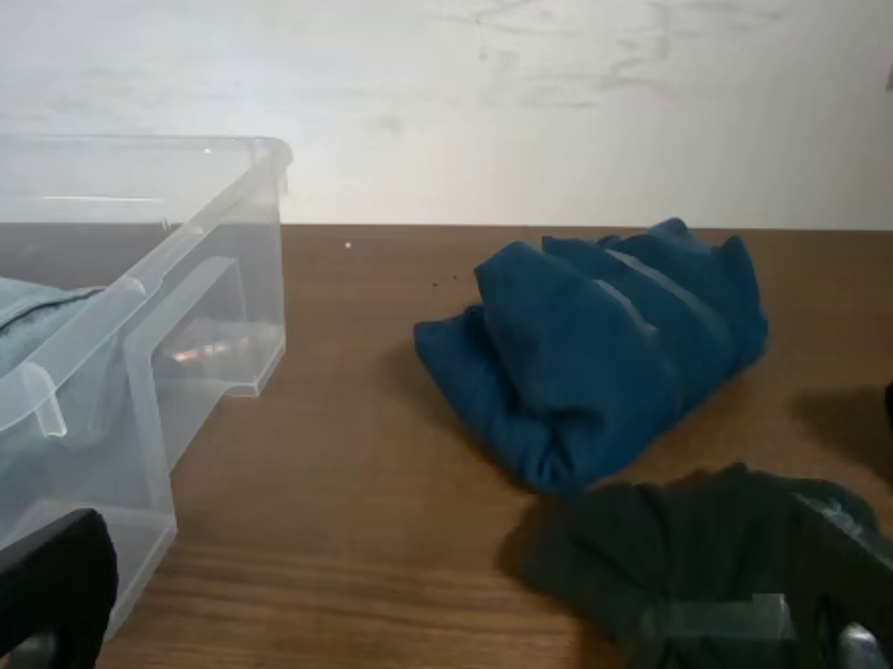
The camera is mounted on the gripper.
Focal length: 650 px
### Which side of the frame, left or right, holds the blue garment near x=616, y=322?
right

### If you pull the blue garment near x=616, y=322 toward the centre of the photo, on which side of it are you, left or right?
left

